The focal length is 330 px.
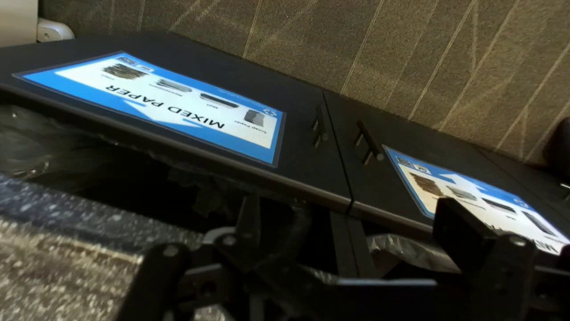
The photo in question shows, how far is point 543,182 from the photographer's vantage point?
29.52 inches

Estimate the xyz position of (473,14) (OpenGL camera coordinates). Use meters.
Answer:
(0.471, 0.372, -0.822)

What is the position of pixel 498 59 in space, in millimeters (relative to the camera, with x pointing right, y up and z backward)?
(561, 270, -862)

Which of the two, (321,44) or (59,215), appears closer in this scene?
(59,215)

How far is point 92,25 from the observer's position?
0.89 m

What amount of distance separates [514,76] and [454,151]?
35.1 cm

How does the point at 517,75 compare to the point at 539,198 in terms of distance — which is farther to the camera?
the point at 517,75

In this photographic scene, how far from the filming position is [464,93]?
0.90 m

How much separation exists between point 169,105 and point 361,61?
62.4 cm

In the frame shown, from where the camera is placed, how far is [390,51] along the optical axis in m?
0.87

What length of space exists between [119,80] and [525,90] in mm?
989

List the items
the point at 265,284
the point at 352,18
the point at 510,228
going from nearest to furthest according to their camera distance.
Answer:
the point at 265,284, the point at 510,228, the point at 352,18

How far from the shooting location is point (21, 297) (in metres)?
0.20

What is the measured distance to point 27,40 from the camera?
84.8cm

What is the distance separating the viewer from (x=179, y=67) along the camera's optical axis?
56.5cm

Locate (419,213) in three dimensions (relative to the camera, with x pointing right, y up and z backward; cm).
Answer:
(15.1, -5.9, -37.0)

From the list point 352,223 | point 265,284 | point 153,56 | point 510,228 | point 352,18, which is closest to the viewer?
point 265,284

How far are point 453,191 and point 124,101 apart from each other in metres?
0.45

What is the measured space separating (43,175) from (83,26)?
0.66m

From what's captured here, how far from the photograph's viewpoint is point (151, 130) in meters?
0.34

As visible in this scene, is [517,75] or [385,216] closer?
[385,216]

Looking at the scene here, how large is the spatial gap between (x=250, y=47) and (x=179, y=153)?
0.62m

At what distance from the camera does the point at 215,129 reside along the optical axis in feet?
1.29
